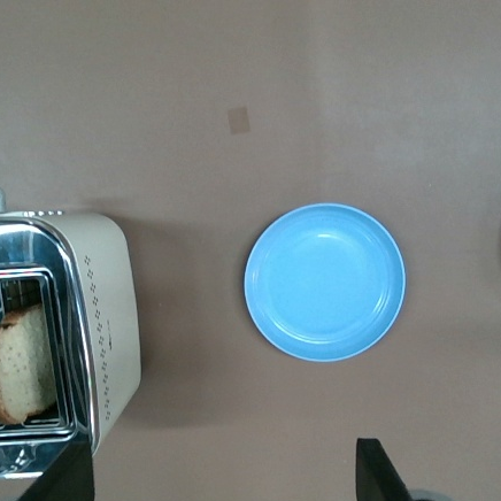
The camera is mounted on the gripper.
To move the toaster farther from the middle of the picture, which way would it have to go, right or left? left
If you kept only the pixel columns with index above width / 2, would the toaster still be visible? no
